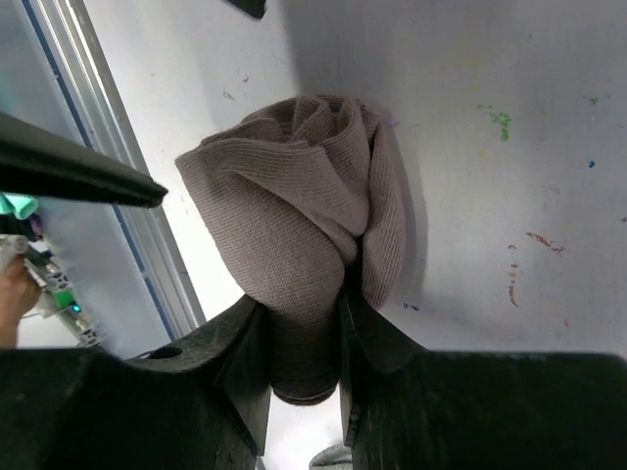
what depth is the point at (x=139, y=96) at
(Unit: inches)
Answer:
The point at (x=139, y=96) is at a depth of 8.2 in.
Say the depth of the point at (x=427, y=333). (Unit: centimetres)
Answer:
Measured from the camera, the point at (x=427, y=333) is 13.3 cm away.
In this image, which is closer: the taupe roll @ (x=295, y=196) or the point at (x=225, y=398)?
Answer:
Of the taupe roll @ (x=295, y=196) and the point at (x=225, y=398), nearest the camera position is the point at (x=225, y=398).
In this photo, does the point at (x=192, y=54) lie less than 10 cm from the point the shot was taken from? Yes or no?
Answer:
No
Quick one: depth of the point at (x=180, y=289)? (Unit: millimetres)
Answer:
The distance from the camera to the point at (x=180, y=289) is 282 mm.
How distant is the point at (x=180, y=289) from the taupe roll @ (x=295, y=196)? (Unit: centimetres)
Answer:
The distance from the taupe roll @ (x=295, y=196) to the point at (x=180, y=289) is 21.4 cm.
